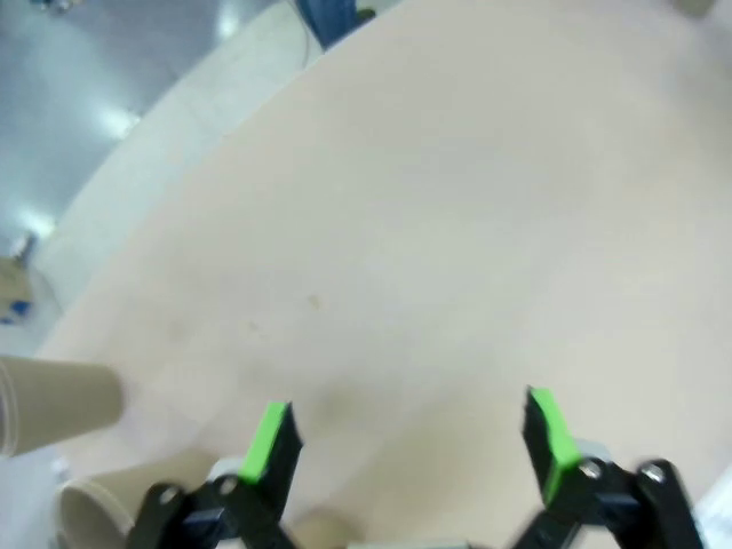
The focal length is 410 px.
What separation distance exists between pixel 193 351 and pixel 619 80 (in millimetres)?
495

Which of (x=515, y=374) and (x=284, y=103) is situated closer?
(x=515, y=374)

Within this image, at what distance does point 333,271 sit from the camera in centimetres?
34.7

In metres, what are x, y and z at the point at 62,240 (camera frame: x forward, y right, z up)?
(1.460, -1.332, 0.182)

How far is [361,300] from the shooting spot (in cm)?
34.1

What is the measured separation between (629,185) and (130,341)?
1.639 ft

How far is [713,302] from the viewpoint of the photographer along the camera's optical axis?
0.964ft

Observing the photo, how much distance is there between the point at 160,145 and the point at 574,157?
1536 mm

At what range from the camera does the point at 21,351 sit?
1.440 metres

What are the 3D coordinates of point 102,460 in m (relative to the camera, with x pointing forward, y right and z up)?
(0.356, -0.288, -0.193)

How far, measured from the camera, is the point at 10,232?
1553mm

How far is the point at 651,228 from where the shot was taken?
0.312m

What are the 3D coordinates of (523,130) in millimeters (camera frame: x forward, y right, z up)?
(340, 140, 136)

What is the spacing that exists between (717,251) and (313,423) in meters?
0.412

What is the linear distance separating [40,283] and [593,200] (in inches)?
79.69

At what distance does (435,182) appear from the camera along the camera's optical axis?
1.132ft

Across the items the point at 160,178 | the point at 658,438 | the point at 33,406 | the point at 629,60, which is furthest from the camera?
the point at 160,178

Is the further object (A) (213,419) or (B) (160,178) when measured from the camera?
(B) (160,178)

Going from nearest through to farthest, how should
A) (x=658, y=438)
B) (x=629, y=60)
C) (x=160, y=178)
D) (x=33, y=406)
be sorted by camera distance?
(x=33, y=406), (x=658, y=438), (x=629, y=60), (x=160, y=178)

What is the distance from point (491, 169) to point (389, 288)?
0.444 feet

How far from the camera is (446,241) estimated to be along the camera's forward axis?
0.337 meters

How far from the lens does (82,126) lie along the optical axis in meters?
1.539

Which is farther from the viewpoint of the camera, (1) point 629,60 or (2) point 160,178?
(2) point 160,178
